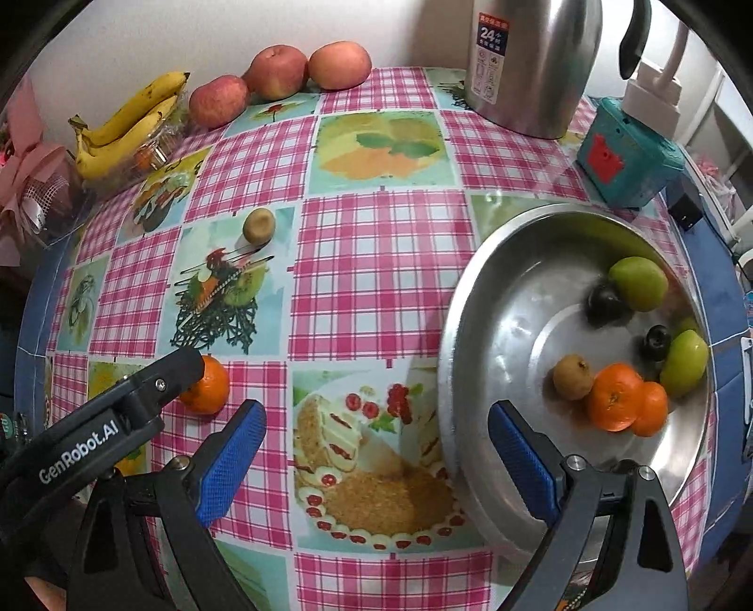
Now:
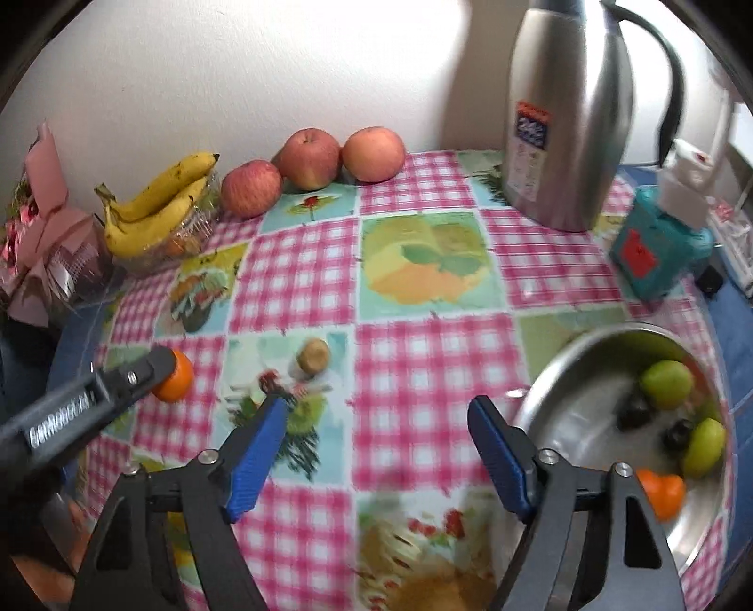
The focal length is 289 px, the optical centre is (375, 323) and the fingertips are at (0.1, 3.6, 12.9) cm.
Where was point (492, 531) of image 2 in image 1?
[440, 415]
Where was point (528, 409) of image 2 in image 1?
[475, 271]
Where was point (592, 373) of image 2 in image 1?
[553, 257]
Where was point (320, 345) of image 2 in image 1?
[264, 212]
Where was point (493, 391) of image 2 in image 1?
[441, 257]
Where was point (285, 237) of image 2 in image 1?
[246, 137]
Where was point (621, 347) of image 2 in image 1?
[586, 235]
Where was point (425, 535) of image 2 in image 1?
[365, 415]
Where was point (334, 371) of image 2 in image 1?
[279, 242]
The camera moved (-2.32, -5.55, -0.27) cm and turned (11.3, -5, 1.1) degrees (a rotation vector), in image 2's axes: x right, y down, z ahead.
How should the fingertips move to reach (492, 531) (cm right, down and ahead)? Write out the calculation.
In image 1: (440, 415)
Lens distortion: too large to triangulate
Estimated depth ≈ 11.9 cm
Right of the camera ≈ 6.5 cm
Down from the camera ≈ 11.5 cm
From the fingertips = (right, down, depth) − fingertips = (6.5, 11.5, 11.9) − (0.1, 3.6, 12.9) = (6.4, 7.9, -1.0) cm
Between the fingers? no
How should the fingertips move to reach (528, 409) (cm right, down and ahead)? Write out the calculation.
In image 1: (475, 271)
Lens distortion: too large to triangulate
Estimated depth ≈ 14.8 cm
Right of the camera ≈ 9.1 cm
Down from the camera ≈ 5.1 cm
From the fingertips = (right, down, depth) − fingertips = (9.1, 5.1, 14.8) − (0.1, 3.6, 12.9) = (9.0, 1.5, 1.9) cm
Between the fingers? no
